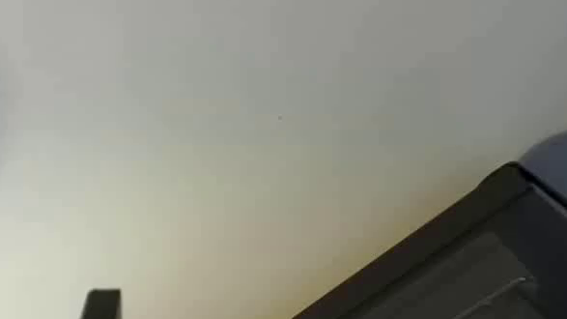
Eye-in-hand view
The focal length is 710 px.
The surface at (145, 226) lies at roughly 40.9cm from the camera.
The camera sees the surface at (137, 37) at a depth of 37.4cm.
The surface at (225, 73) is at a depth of 38.6cm.
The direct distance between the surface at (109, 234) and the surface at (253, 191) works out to 8.8cm.
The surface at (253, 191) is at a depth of 40.9cm.
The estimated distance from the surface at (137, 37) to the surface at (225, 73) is 5.0cm.
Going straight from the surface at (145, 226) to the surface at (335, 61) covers 14.1cm.
